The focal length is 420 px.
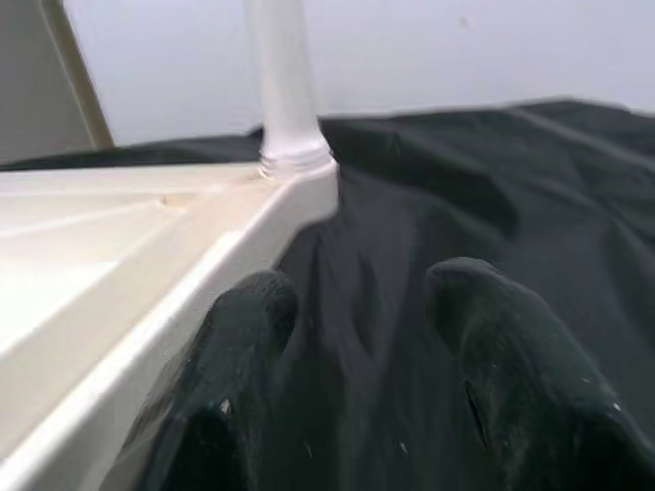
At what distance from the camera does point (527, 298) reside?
75 mm

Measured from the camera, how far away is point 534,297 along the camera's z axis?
77 mm

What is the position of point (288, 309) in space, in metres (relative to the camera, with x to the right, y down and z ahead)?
(-0.009, 0.016, 0.099)

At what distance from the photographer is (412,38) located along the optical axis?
0.56m

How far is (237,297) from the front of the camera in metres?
0.08

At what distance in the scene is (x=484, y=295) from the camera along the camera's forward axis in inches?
3.07

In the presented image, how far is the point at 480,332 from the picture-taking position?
7.4 cm

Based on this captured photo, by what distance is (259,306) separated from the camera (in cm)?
7.9

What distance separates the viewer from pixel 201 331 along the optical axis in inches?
2.78

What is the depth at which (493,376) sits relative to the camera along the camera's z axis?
0.07m
